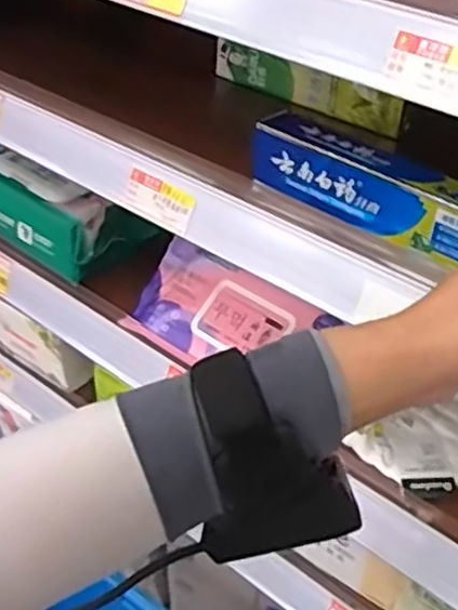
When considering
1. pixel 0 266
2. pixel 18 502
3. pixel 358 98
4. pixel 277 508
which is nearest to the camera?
pixel 18 502

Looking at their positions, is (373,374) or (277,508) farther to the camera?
(277,508)

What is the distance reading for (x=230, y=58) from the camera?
0.676 metres

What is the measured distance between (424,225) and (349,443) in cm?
19.4

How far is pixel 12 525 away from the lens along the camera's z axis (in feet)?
0.914

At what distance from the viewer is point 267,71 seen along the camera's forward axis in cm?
65.8

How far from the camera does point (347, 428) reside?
11.74 inches

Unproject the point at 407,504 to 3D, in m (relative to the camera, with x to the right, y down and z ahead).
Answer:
(0.127, 0.142, 0.514)

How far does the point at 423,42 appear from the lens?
350 millimetres

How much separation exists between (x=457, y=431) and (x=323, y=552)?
170 millimetres

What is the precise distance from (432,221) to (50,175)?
43.2 cm

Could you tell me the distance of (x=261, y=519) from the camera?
0.327 metres

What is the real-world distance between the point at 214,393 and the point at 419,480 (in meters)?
0.293

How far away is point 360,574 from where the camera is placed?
0.624 m

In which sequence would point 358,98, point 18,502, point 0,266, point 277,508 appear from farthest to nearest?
point 0,266 → point 358,98 → point 277,508 → point 18,502

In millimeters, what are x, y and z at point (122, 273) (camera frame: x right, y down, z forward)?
(-104, -32, 734)

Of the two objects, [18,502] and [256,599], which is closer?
[18,502]

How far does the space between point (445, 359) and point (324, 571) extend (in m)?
0.409

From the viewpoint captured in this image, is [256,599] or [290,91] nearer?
[290,91]

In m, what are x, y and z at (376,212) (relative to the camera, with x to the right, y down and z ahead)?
(0.093, -0.058, 0.453)

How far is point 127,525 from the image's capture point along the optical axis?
0.290 meters

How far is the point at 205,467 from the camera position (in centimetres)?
28.3

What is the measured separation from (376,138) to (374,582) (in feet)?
1.237
